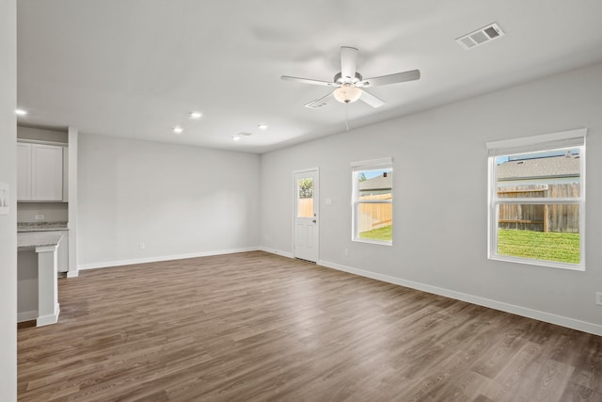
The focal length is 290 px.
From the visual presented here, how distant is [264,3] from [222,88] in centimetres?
165

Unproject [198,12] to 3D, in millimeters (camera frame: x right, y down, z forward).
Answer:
(-772, -1423, 2205)

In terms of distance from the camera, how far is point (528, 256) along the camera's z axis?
140 inches

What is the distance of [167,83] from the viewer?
3463 millimetres

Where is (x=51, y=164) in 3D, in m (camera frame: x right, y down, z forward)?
(-4.57, -0.67, 5.34)

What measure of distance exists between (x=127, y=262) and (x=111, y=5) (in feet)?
17.9

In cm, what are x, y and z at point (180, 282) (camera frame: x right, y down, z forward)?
(-201, 136, 484)

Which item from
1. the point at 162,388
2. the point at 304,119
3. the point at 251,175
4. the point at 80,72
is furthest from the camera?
the point at 251,175

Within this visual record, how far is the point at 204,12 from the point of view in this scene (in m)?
2.21

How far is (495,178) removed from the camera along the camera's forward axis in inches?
148

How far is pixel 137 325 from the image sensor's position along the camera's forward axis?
10.4ft

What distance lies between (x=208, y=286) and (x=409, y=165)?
374 cm

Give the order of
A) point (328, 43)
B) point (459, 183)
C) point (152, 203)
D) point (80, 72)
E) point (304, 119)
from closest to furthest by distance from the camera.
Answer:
1. point (328, 43)
2. point (80, 72)
3. point (459, 183)
4. point (304, 119)
5. point (152, 203)

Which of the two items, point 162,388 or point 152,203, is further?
point 152,203

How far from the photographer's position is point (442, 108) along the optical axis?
4.22 metres

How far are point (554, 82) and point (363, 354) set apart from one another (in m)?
3.55

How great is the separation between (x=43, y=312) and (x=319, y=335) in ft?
9.81

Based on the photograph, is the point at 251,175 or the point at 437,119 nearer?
the point at 437,119

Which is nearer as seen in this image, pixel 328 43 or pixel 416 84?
pixel 328 43

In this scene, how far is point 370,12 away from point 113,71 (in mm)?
2704

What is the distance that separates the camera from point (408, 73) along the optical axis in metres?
2.54

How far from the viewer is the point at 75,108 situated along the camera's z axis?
4.34 meters

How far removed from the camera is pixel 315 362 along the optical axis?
243 centimetres
